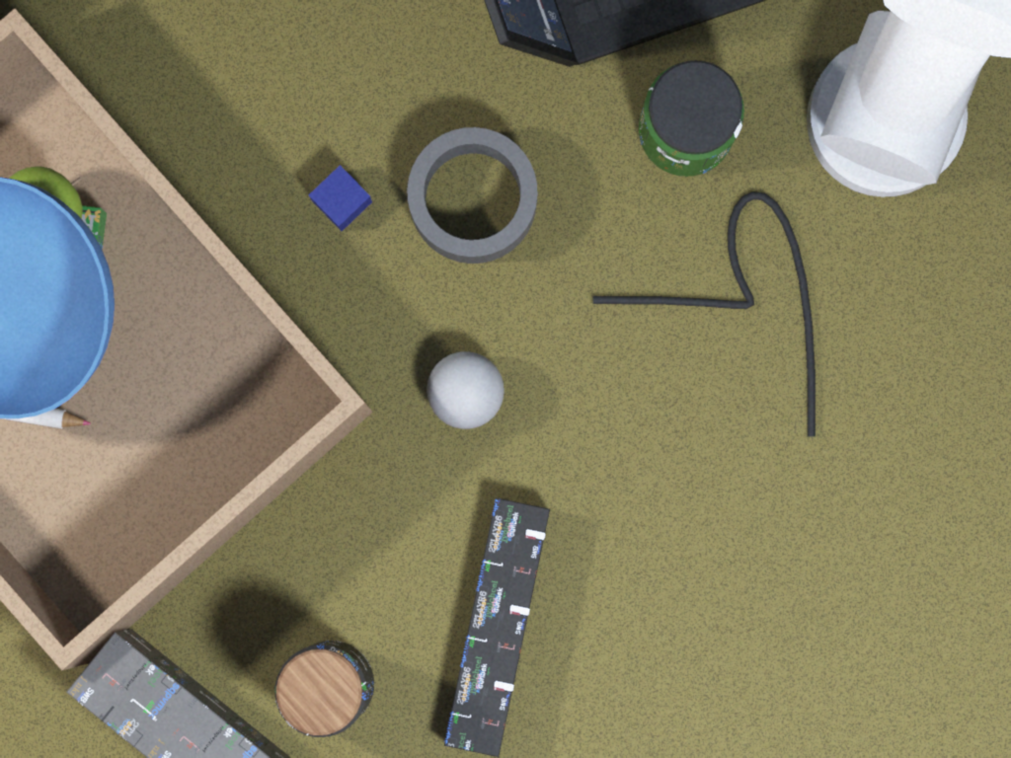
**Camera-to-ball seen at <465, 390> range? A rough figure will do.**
It's 2.0m away.

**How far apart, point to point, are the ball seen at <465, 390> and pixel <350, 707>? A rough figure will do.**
My estimate is 0.3m.

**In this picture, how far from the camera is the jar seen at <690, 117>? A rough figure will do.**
About 2.0m from the camera.

